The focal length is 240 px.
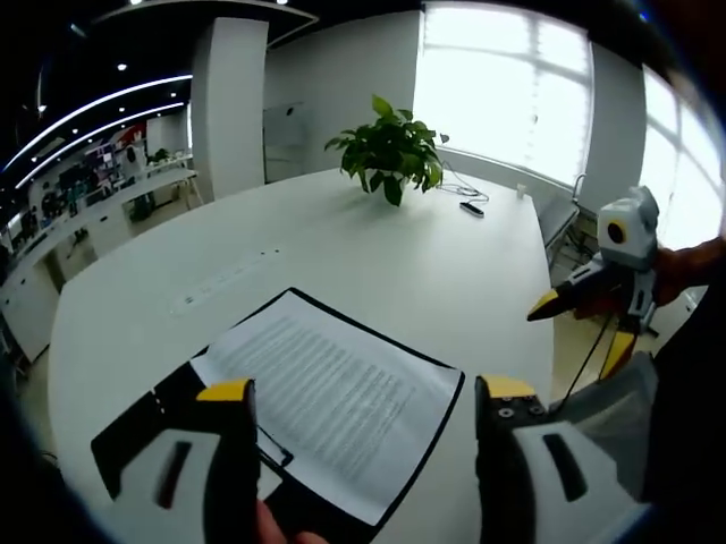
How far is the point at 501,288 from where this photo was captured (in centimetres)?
45.1

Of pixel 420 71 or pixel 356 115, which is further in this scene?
pixel 356 115

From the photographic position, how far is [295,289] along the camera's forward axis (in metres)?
0.409

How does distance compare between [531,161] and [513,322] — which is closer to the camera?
[513,322]

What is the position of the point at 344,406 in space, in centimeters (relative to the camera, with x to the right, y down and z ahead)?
(-2.4, 14.8, 23.5)

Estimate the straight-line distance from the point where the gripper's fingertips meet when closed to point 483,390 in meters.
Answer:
0.057

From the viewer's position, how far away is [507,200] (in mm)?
1148

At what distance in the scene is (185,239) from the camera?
1.818 ft

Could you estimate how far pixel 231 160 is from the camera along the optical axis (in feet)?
7.155

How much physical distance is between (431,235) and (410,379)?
0.458m

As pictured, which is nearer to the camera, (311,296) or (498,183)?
(311,296)

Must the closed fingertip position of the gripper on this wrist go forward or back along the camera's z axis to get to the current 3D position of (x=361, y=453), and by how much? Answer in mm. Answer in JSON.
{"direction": "forward", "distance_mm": 74}

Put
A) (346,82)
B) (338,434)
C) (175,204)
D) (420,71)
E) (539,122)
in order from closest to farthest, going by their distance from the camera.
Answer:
(338,434) < (539,122) < (420,71) < (346,82) < (175,204)

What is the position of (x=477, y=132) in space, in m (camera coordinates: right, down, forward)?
(1.056, -1.339, 1.810)

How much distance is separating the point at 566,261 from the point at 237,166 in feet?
11.619

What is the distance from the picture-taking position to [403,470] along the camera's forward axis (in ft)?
0.570

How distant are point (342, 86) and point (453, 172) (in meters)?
1.728

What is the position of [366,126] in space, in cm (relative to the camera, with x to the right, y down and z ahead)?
(0.3, -49.0, 69.4)

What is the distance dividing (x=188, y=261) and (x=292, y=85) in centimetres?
317.1

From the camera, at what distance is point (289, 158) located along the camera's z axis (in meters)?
2.946

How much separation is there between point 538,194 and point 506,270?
1900 mm

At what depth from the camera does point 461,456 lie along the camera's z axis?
0.623ft

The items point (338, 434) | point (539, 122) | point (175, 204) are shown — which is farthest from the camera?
point (175, 204)

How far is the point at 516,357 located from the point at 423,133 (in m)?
0.703

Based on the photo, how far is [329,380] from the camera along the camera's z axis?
26.3 centimetres

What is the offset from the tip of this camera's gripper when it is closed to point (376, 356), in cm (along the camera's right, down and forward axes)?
(0.9, 5.0, 18.0)

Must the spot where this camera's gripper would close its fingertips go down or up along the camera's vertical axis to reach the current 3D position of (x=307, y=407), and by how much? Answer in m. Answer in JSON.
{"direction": "down", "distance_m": 0.091}
